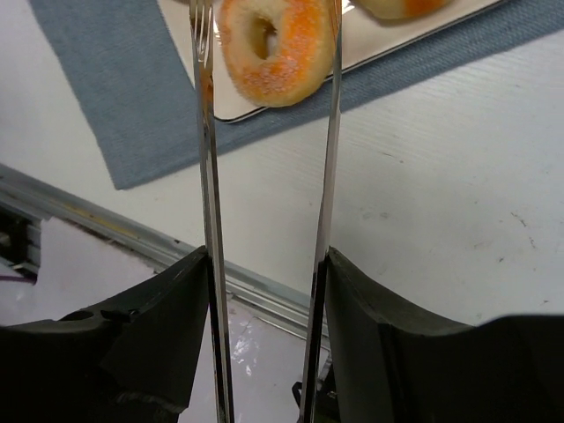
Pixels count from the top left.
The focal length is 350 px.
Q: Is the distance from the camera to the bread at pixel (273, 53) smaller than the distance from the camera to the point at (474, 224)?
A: Yep.
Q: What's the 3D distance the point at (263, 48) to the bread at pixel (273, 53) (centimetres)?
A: 2.4 centimetres.
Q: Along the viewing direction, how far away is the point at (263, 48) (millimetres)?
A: 243 millimetres.
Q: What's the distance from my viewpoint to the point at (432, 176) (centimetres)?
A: 27.7 centimetres.
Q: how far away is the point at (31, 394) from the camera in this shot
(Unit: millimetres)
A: 47 millimetres.
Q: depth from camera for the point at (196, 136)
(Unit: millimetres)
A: 318 millimetres.
